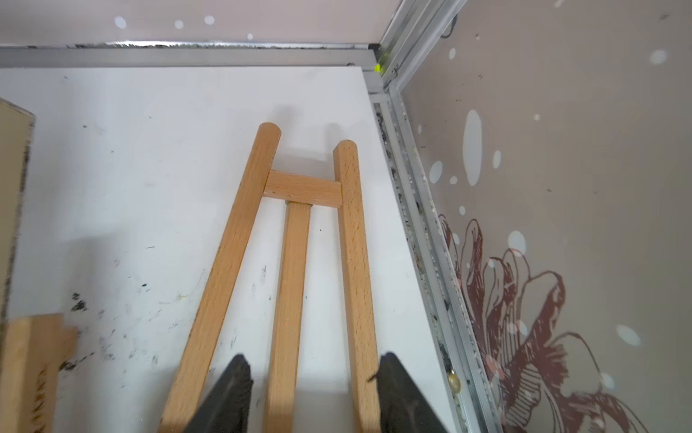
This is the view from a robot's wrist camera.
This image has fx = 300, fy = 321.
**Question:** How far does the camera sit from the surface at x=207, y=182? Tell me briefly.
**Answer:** Approximately 24.8 centimetres.

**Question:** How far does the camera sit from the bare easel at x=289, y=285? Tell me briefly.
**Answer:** Approximately 23.7 centimetres.

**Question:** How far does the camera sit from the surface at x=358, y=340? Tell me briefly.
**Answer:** Approximately 23.3 centimetres.

